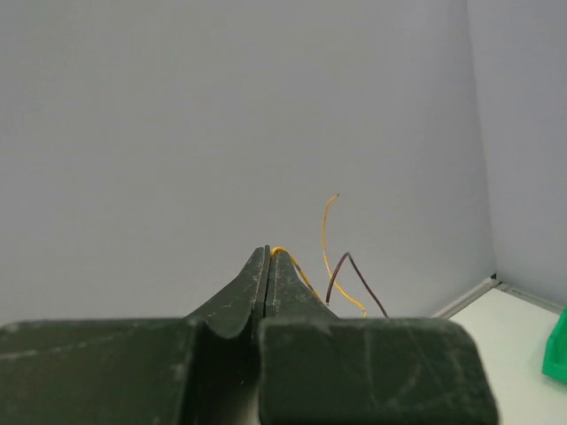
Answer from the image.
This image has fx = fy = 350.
- How far back from the lens is the surface at (260,99)? (Unit: m) Roughly is fine.
- 0.61 m
- Is the surface at (169,360) nearer the camera than the surface at (334,135) is?
- yes
- From the camera, how far is the surface at (546,26)? (Unit: m) Roughly is fine.
- 0.69 m
- What is the depth value of the surface at (535,346)? (Unit: m) Roughly is fine.
- 0.79 m
- how far away is the surface at (546,26) from the surface at (260,99)
(Unit: m) Roughly is fine.
- 0.60 m
- The surface at (511,76) is how far from the camera? (Unit: m) Roughly is fine.
- 0.78 m
